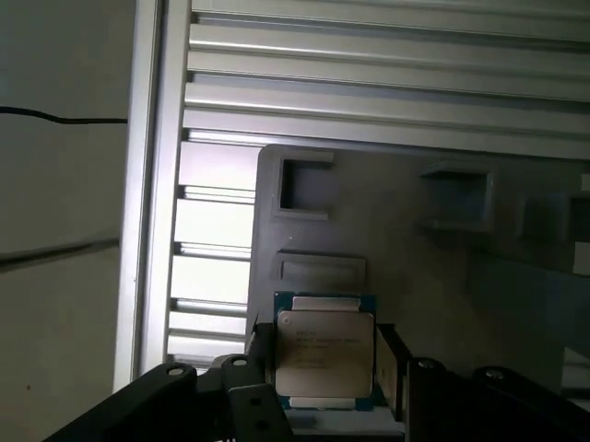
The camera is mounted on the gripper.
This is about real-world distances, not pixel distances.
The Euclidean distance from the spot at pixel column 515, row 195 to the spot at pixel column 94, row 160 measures 114 cm.
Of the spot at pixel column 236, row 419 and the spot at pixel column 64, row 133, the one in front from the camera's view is the spot at pixel column 236, row 419.
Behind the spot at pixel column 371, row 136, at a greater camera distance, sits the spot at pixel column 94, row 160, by 84 cm.
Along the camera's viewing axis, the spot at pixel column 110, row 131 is 108 cm out.
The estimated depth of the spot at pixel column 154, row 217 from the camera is 26 cm.
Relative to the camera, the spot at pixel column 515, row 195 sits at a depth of 24 cm.
